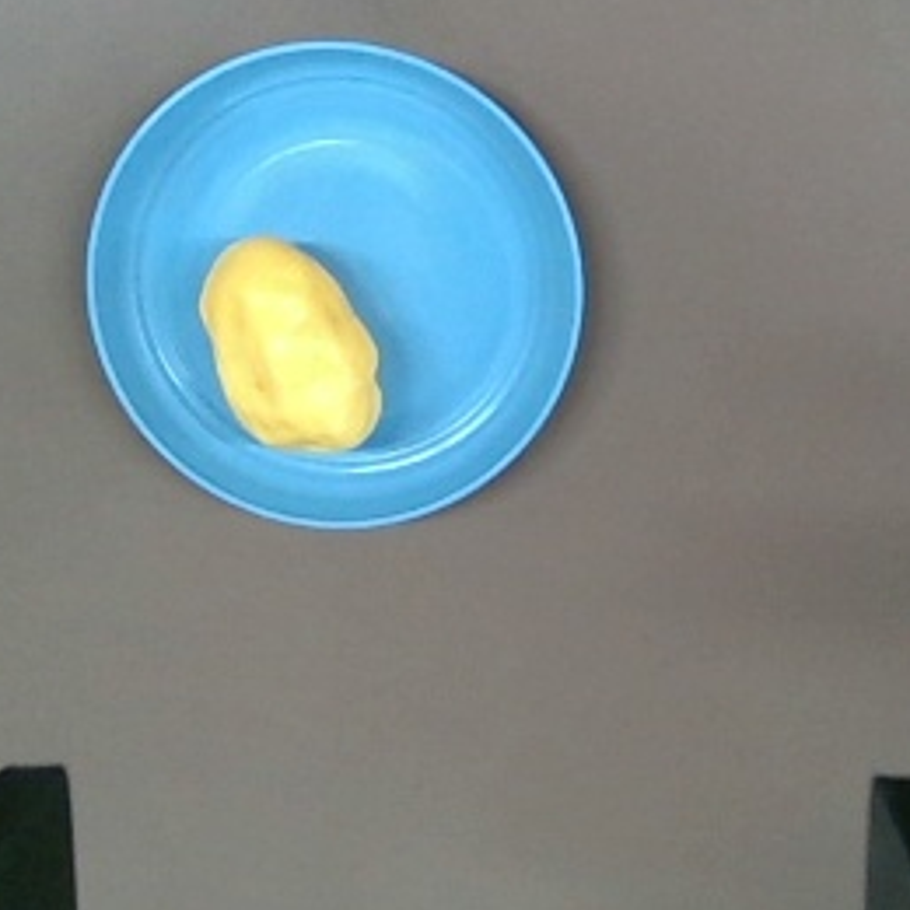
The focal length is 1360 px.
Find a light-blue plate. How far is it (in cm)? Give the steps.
Position in the image: (358, 152)
Edges: (89, 285), (582, 285)
Span in the image = 582 - 89 = 493 px
Physical span: about 19.9 cm
Distance from the camera = focal length * physical span / span in the image = 1360 * 19.9 / 493 = 54.9 cm
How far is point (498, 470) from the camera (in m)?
0.557
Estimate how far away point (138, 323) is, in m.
0.557
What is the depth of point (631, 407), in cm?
57.2
